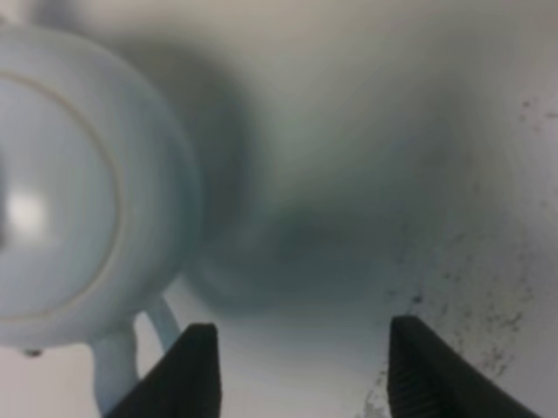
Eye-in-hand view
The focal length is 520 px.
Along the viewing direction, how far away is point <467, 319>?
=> 7.2 in
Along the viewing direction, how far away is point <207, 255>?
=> 6.9 in
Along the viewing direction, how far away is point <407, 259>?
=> 7.0 in
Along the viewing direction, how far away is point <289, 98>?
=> 6.7 in
